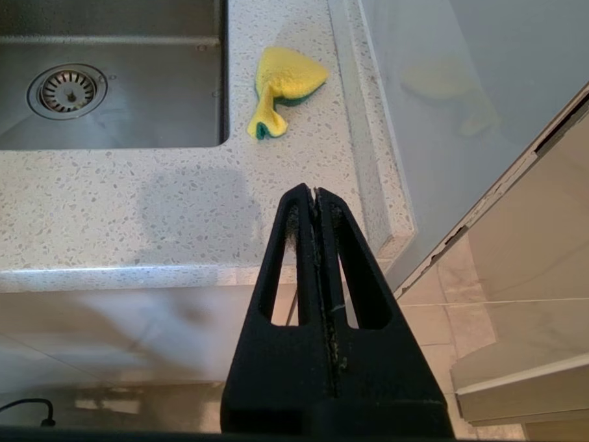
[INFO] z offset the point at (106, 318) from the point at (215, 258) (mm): 67
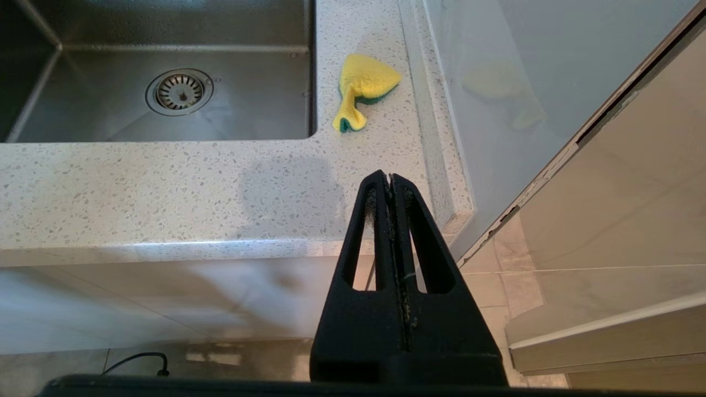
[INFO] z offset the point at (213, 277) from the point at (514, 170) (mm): 137
